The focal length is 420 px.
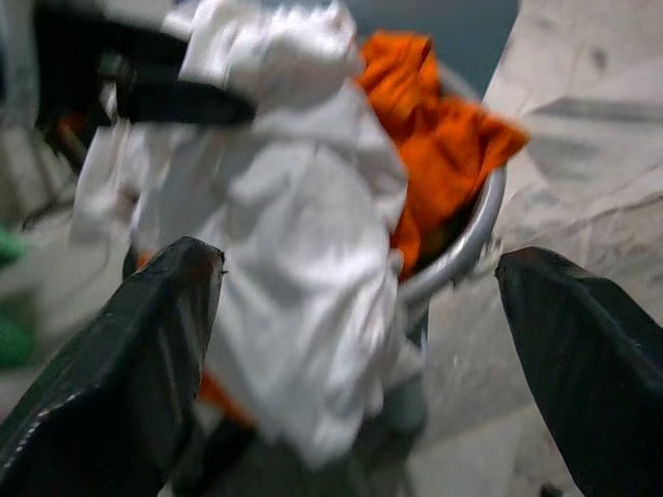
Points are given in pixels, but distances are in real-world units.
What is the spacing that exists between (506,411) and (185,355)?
31.50 inches

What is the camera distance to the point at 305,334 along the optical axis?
223mm

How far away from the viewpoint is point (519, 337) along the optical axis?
9.3 cm

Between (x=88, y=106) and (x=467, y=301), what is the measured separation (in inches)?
30.94

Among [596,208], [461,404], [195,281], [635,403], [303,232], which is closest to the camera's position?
[635,403]

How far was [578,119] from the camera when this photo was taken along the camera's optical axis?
1076mm

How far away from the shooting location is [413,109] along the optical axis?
356 millimetres

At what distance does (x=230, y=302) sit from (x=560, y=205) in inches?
36.81

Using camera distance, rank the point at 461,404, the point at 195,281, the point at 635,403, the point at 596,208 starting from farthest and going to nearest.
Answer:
1. the point at 596,208
2. the point at 461,404
3. the point at 195,281
4. the point at 635,403

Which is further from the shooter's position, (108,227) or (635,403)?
(108,227)

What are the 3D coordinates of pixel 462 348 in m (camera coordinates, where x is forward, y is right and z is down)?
(0.815, 0.258, 0.200)

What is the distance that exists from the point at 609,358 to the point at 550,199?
102.4 centimetres

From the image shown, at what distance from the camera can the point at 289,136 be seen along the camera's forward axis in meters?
0.25

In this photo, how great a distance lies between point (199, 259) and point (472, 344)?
81.3 centimetres

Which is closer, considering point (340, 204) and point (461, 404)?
point (340, 204)

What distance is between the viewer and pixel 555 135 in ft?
3.47

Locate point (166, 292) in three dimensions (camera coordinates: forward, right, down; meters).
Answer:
(0.070, -0.028, 0.008)

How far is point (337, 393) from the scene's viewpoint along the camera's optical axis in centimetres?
22.1

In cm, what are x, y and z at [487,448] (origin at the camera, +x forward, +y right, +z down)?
(72.0, 27.1, 35.0)

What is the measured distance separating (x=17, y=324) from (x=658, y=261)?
142.7cm

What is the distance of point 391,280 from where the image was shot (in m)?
0.25

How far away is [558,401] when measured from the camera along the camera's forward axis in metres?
0.08

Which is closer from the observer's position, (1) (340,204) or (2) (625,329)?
(2) (625,329)
